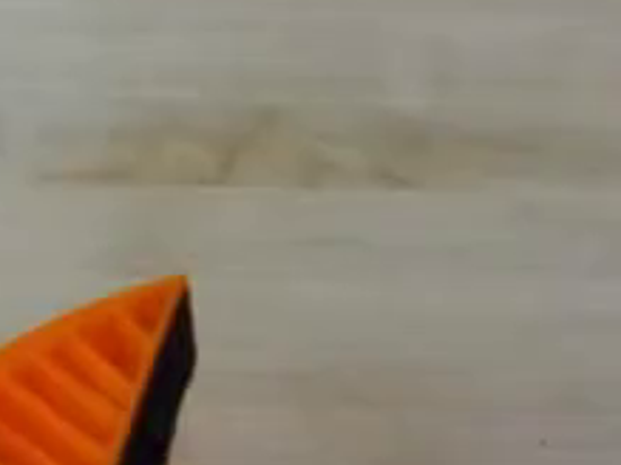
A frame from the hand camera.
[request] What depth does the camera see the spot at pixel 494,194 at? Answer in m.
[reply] 0.455 m.
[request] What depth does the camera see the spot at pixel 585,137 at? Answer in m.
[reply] 0.467 m.
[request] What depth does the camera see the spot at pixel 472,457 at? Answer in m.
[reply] 0.395 m.
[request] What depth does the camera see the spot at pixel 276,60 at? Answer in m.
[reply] 0.504 m.
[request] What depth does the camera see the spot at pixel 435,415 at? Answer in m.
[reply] 0.405 m.
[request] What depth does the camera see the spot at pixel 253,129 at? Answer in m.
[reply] 0.484 m.
